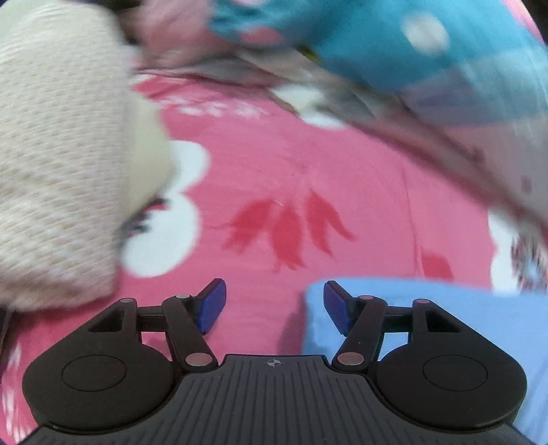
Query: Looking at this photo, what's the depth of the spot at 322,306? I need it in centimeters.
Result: 19.4 cm.
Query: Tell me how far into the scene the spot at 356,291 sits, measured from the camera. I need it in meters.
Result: 0.206 m.
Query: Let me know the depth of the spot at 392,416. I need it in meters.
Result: 0.039 m.
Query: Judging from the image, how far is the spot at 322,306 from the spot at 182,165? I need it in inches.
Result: 8.3 in.
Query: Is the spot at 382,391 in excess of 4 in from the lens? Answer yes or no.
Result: No.
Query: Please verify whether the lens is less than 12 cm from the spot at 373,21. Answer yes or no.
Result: No.
